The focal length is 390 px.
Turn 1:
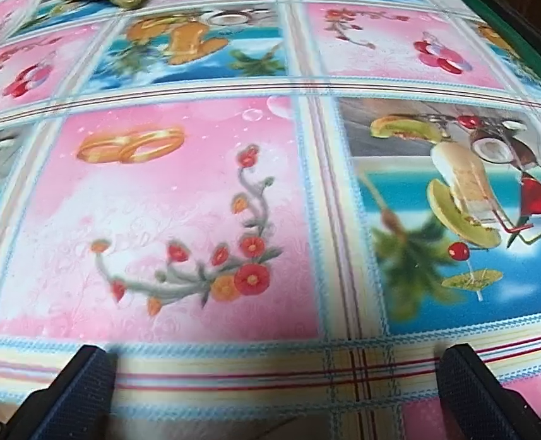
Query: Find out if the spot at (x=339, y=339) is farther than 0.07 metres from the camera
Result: Yes.
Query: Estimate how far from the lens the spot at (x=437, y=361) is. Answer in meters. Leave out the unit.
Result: 0.109
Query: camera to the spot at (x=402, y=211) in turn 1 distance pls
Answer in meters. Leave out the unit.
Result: 0.147
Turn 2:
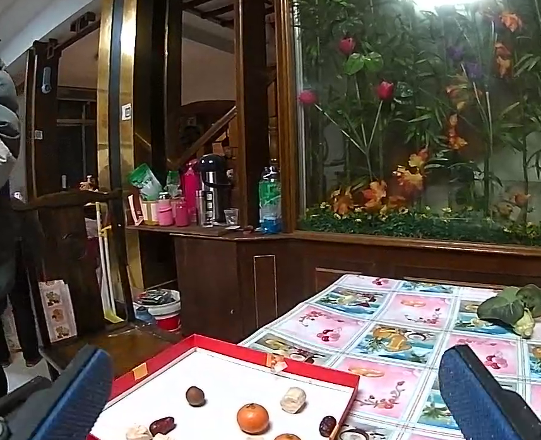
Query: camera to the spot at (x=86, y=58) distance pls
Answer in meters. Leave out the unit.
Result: 3.755
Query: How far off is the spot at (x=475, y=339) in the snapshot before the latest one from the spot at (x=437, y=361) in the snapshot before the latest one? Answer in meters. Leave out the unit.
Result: 0.017
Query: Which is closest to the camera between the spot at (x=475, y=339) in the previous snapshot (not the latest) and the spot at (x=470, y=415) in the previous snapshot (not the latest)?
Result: spot at (x=470, y=415) in the previous snapshot (not the latest)
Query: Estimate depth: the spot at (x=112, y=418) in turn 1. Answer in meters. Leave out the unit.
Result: 0.099
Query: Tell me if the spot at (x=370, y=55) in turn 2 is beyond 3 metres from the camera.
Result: No.
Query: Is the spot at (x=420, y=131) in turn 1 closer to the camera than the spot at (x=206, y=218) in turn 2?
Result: Yes.
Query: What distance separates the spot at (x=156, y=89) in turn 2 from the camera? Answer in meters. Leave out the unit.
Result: 2.343
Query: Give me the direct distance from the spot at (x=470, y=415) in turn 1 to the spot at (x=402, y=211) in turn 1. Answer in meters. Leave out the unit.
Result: 0.085
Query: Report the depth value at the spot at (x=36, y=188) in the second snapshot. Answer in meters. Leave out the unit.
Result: 3.310
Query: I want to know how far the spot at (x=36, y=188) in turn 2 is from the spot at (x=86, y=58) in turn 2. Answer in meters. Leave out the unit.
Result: 1.584
